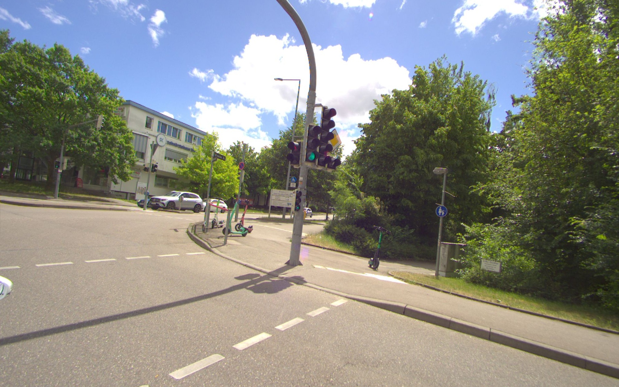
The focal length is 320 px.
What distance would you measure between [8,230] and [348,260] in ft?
31.3

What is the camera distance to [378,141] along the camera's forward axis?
22.4m

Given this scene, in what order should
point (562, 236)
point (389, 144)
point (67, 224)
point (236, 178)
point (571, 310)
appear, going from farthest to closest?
point (236, 178) → point (389, 144) → point (67, 224) → point (562, 236) → point (571, 310)

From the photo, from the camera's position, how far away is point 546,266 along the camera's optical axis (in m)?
9.18

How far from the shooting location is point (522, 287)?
9.34 metres

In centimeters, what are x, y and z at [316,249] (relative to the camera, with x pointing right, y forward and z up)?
(22, 1306, -186)

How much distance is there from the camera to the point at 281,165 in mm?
24254

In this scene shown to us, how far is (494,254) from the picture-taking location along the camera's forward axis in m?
12.0

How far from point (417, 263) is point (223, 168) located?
3274cm

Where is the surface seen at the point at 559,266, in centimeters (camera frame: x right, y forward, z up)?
(714, 914, -178)

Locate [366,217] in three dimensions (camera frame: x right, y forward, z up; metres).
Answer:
(3.24, 18.70, -0.85)

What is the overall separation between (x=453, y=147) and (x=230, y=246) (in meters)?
17.6

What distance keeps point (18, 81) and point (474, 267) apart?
114ft

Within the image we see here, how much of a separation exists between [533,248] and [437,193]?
38.0ft

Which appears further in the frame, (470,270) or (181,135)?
(181,135)

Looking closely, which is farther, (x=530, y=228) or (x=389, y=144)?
(x=389, y=144)

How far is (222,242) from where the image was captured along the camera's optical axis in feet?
30.1

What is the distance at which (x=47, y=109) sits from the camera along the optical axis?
25221 mm

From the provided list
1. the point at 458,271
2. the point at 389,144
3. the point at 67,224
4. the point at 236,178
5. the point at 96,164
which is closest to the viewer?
the point at 67,224

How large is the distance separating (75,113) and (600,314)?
106 feet

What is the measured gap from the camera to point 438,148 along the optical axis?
20.4m

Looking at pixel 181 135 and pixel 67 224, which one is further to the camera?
pixel 181 135

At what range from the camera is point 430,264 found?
1839 cm
